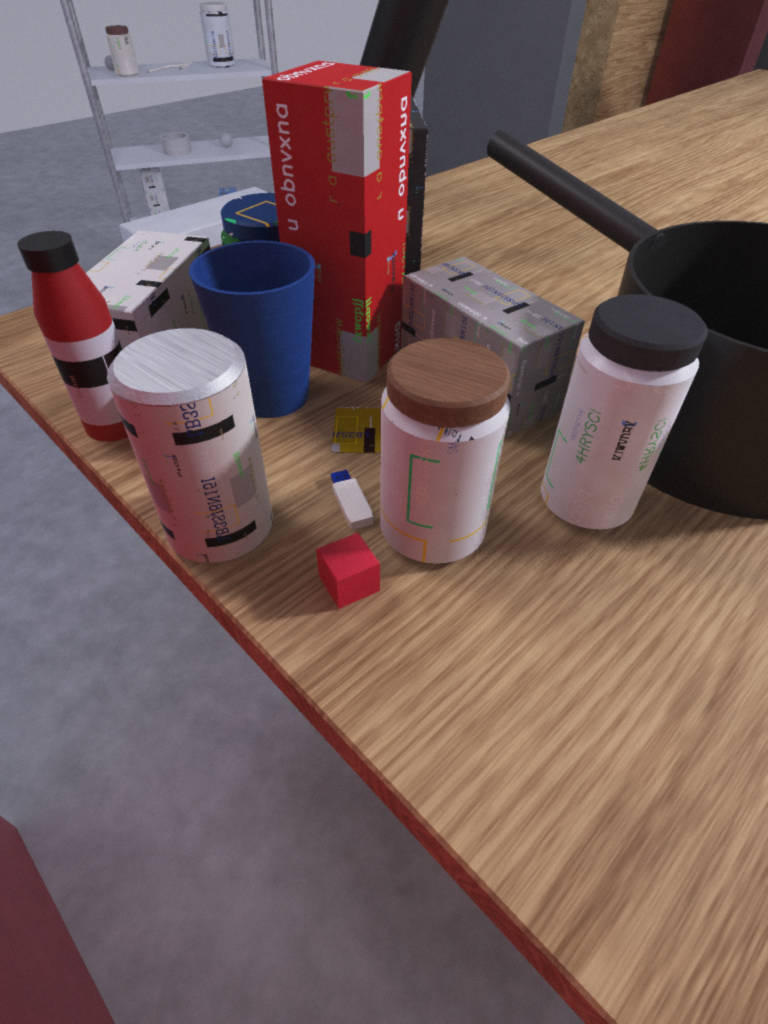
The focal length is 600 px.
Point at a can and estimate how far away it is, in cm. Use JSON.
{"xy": [195, 440], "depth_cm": 29.0}
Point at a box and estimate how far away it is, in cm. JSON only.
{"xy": [345, 202], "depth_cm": 39.8}
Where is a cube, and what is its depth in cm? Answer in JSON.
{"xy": [348, 570], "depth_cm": 32.4}
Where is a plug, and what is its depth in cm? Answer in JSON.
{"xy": [351, 500], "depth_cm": 38.7}
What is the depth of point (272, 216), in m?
0.472
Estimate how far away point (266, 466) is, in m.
0.421
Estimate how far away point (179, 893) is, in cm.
92.7
